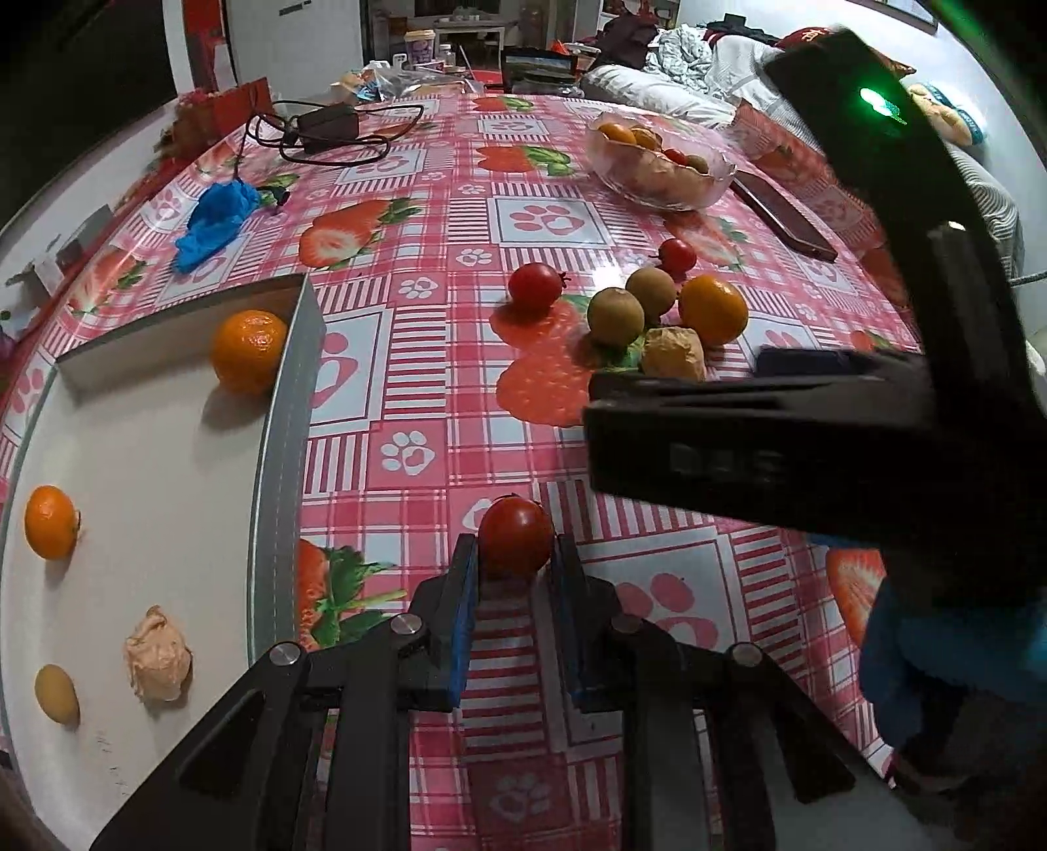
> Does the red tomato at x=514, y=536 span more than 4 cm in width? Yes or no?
no
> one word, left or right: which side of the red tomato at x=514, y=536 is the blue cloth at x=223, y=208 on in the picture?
left
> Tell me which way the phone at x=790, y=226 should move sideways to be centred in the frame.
left
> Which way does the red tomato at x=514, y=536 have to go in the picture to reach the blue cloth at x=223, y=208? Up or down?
up
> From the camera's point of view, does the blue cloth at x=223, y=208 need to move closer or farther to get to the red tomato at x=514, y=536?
closer
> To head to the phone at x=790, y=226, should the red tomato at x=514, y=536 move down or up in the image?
up
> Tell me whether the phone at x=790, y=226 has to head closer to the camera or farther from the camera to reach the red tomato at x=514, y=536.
closer
